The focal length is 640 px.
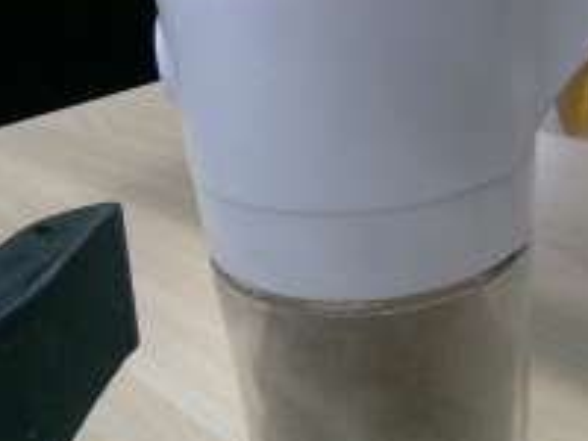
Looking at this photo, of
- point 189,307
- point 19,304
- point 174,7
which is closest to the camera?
point 19,304

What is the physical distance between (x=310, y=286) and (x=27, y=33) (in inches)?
50.03

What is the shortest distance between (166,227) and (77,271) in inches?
12.73

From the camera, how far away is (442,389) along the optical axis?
128 mm

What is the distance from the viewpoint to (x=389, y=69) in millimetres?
93

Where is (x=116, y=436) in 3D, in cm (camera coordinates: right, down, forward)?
(-6.5, 8.0, 25.6)

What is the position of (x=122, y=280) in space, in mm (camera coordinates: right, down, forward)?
(-24, 8, 97)

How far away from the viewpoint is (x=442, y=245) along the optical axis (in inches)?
4.34

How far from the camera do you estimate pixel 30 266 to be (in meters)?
0.080

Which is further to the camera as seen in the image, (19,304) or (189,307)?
(189,307)

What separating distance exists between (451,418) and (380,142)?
66 millimetres

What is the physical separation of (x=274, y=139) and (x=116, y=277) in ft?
0.103

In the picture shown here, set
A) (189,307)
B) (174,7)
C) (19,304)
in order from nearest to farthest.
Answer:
(19,304), (174,7), (189,307)

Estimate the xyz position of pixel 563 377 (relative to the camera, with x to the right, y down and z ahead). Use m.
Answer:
(0.101, 0.059, 0.232)

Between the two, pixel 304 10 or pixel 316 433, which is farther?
pixel 316 433

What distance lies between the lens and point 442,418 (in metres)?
0.132

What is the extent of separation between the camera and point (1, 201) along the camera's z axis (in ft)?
1.602

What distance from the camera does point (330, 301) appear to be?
0.117 m

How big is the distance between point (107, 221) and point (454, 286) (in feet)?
0.199

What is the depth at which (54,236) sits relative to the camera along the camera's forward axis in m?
0.087

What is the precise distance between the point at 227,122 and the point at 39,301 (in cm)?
4.2

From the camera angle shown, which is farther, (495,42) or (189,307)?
(189,307)

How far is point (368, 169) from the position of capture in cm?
10.2
